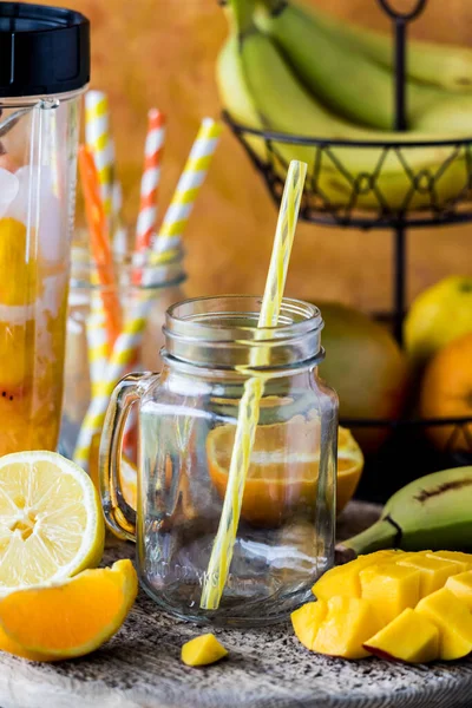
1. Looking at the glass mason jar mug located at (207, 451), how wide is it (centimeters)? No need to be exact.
10 cm
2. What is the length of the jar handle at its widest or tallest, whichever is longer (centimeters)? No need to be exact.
7 cm
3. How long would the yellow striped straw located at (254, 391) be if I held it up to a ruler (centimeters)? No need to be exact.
18 cm
